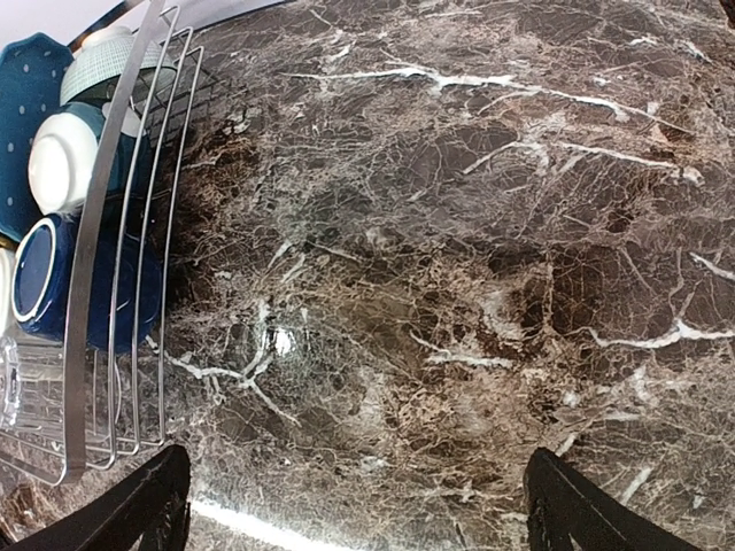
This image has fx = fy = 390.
Operator: Is the gripper positioned right of where the dark blue mug at (44, 257) is?
Robot: yes
Operator: left or right: which way must the rack at (93, 372) shift to be centred horizontally in the frame?
Robot: right
Operator: Determine whether the rack at (93, 372) is down or up from the dark blue mug at (44, 257) in the image.
Robot: down
Operator: To be at the dark blue mug at (44, 257), must the rack at (93, 372) go farther from the camera or closer to it?
Robot: closer
